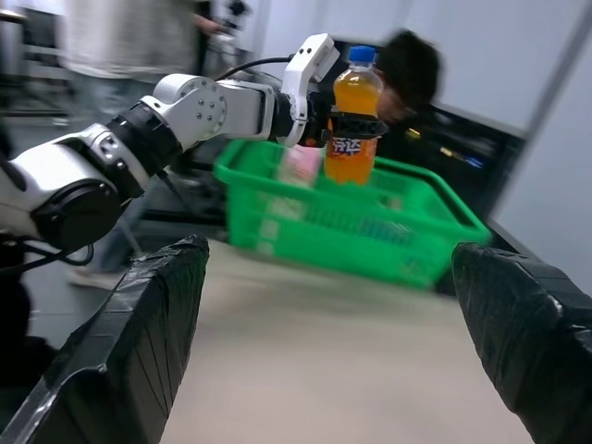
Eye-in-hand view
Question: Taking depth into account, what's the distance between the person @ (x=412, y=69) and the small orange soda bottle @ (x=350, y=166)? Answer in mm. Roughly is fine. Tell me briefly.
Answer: Roughly 544 millimetres in a straight line.

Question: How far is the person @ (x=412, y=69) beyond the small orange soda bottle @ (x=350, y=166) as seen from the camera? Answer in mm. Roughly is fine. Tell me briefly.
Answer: Roughly 403 millimetres farther from the camera.

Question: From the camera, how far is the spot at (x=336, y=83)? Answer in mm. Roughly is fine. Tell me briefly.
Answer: The depth is 433 millimetres.

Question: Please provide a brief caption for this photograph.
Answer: Robot arm holding an orange soda bottle

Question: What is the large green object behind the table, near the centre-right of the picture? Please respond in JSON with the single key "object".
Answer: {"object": "plastic basket"}

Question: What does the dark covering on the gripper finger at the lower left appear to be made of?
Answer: It appears to be made of shiny black plastic, possibly tape or film.

